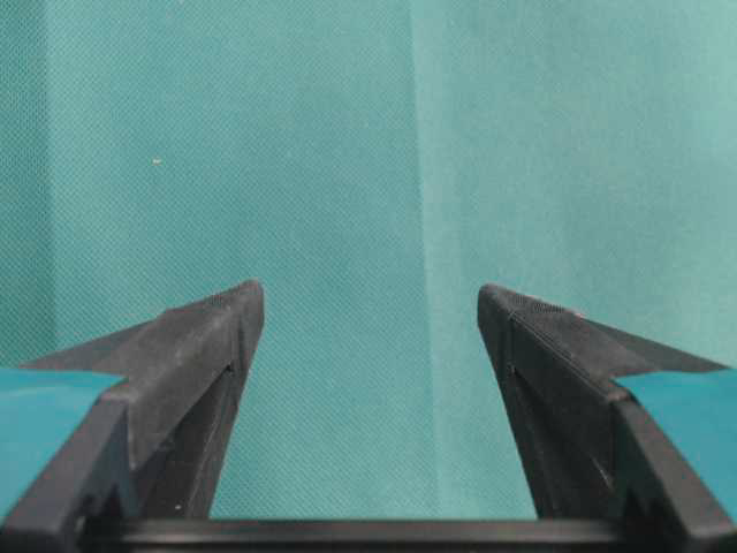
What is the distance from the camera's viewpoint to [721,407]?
93mm

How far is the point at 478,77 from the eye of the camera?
0.248 meters

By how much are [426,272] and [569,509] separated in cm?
13.4

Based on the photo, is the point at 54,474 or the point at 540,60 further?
the point at 540,60

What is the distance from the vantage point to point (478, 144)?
0.246 metres

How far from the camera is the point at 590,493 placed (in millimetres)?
108

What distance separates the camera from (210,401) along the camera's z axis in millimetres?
137

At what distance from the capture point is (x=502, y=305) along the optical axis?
14.9 centimetres

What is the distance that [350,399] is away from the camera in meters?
0.236

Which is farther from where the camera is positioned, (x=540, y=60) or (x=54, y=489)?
(x=540, y=60)

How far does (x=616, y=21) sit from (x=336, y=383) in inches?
6.16

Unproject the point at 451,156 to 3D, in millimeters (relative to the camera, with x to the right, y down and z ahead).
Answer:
(32, -39, 245)

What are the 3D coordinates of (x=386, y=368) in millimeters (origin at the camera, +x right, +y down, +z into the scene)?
(10, 31, 238)

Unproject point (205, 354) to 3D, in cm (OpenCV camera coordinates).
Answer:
(-2.6, 1.4, 12.6)

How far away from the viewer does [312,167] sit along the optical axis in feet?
0.792

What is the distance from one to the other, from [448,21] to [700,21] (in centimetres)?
8.9

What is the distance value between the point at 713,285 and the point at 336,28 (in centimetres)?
15.4

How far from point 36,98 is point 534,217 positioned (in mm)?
168

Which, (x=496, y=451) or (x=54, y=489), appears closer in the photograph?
(x=54, y=489)

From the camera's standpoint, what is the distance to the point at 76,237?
0.234m

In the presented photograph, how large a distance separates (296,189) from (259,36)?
0.053m
